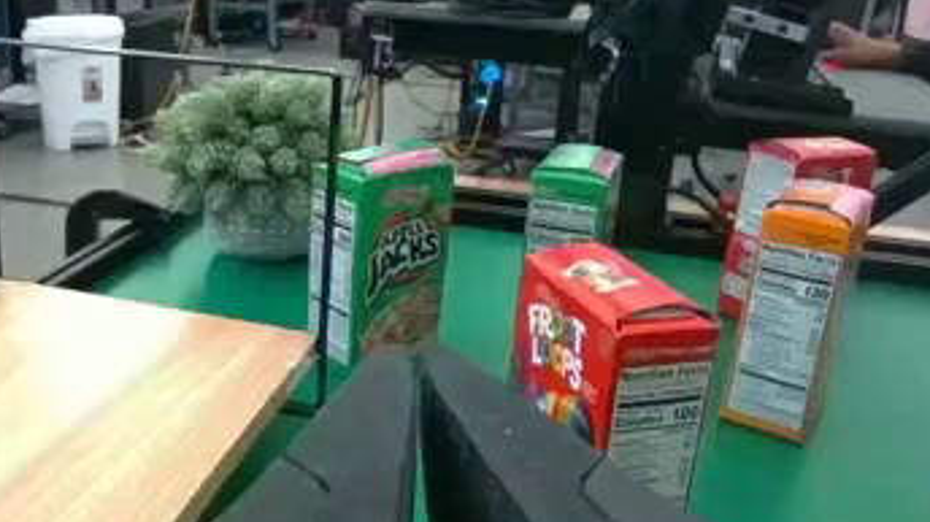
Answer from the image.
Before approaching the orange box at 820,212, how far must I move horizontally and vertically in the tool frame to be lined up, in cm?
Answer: right 21.9 and down 7.8
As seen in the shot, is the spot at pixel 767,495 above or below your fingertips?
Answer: below
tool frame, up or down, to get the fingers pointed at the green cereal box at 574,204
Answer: down
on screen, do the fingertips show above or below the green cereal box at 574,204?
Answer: below
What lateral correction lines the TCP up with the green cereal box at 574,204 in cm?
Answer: right 12.0
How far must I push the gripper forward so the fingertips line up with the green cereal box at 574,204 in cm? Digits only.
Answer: 36.6
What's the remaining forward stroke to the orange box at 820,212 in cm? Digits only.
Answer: 29.7
